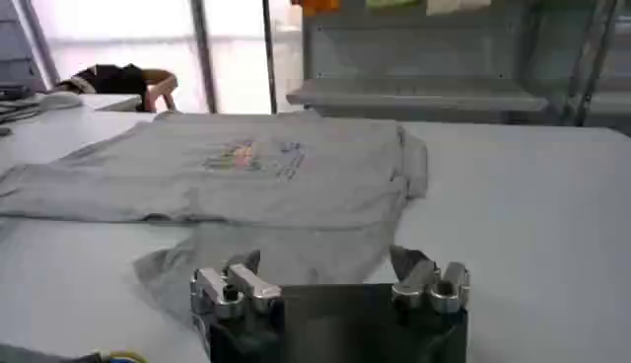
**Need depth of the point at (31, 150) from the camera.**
The photo places the point at (31, 150) at a depth of 58.8 centimetres.

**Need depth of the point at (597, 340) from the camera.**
The photo places the point at (597, 340) at a depth of 21.3 centimetres.

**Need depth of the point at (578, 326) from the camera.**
The photo places the point at (578, 326) at a depth of 22.3 centimetres.

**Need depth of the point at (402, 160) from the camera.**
The photo places the point at (402, 160) at a depth of 49.2 centimetres.

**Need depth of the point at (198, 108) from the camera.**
The photo places the point at (198, 108) at a depth of 209.9 centimetres.

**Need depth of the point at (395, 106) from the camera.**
The photo places the point at (395, 106) at a depth of 116.7 centimetres.

